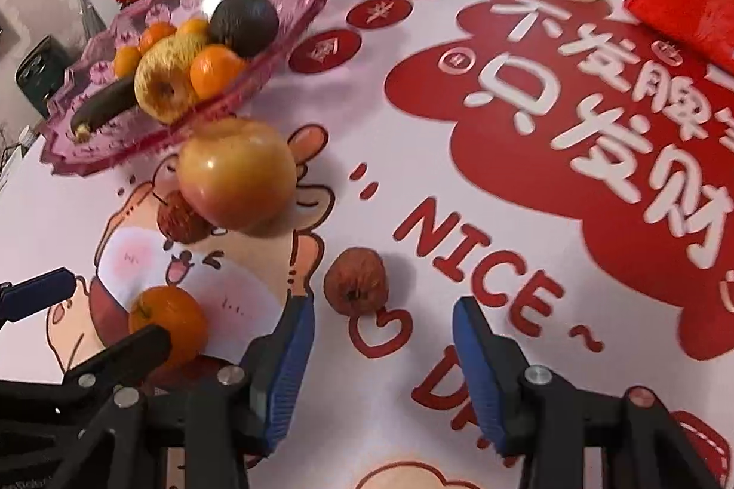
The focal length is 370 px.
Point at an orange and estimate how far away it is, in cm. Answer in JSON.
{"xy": [217, 67], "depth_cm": 19.2}
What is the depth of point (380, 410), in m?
0.15
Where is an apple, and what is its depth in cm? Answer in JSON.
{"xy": [237, 166], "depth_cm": 16.0}
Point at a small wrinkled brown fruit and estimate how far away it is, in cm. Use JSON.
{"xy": [177, 220], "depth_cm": 18.9}
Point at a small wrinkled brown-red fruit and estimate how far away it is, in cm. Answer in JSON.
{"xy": [356, 282], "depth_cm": 15.6}
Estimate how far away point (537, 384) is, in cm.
7.4
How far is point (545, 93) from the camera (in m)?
0.23
